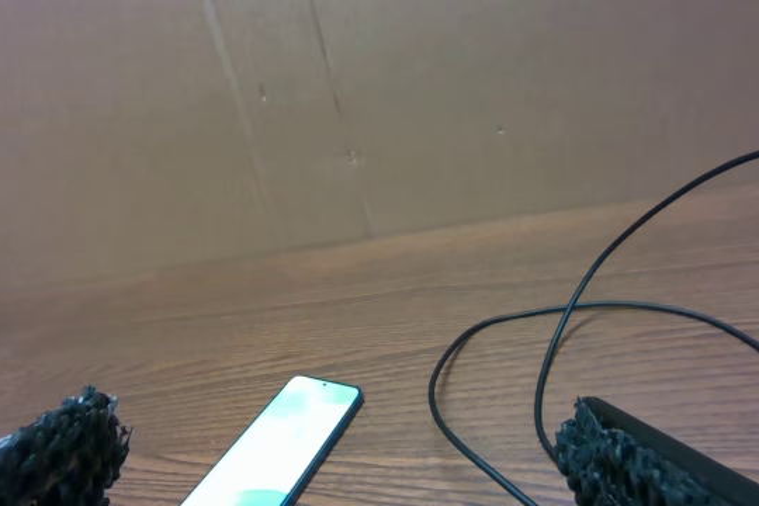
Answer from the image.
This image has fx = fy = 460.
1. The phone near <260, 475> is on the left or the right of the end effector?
left
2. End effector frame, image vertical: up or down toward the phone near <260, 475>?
down
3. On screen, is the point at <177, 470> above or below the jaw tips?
below
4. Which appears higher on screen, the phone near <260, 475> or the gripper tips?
the gripper tips
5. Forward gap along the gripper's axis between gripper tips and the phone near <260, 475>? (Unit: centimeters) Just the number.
15
